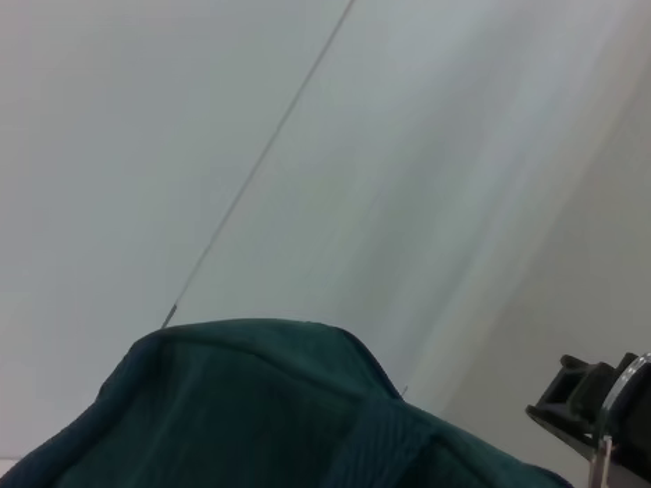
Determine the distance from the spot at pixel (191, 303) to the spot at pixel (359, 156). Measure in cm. About 22.5 cm
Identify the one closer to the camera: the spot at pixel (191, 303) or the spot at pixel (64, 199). The spot at pixel (64, 199)
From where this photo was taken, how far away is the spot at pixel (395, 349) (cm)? About 117.9 cm
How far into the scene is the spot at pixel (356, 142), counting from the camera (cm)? About 78.2 cm
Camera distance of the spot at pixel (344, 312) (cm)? About 95.8 cm
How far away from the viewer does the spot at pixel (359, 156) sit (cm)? About 80.2 cm
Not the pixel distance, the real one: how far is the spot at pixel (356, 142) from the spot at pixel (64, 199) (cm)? About 33.6 cm
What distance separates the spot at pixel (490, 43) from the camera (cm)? About 91.9 cm
